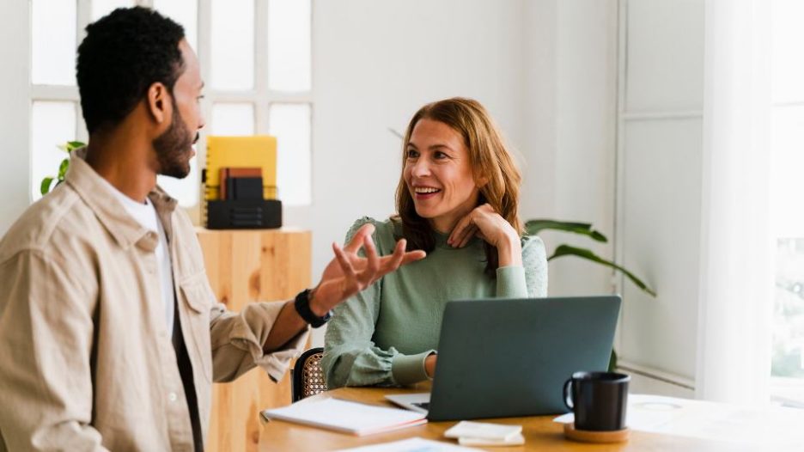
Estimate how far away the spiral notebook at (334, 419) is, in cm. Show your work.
Edge pixels: (262, 413), (426, 420)
True size ≈ 29.5 cm
Size in pixels = √((426 − 262)² + (420 − 413)²) = 164 px
Focal length ≈ 1100 px
Depth = focal length × true size / size in pixels = 1100 × 29.5 / 164 = 197.9 cm
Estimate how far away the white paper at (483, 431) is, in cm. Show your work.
Edge pixels: (447, 429), (521, 431)
True size ≈ 12.6 cm
Size in pixels = √((521 − 447)² + (431 − 429)²) = 74 px
Depth = focal length × true size / size in pixels = 1100 × 12.6 / 74 = 187.3 cm
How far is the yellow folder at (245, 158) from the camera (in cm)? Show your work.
Edge pixels: (205, 167), (277, 167)
True size ≈ 27.0 cm
Size in pixels = 277 − 205 = 72 px
Depth = focal length × true size / size in pixels = 1100 × 27.0 / 72 = 412.5 cm
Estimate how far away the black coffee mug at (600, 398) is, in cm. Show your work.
Edge pixels: (562, 398), (628, 398)
True size ≈ 11.1 cm
Size in pixels = 628 − 562 = 66 px
Depth = focal length × true size / size in pixels = 1100 × 11.1 / 66 = 185.0 cm
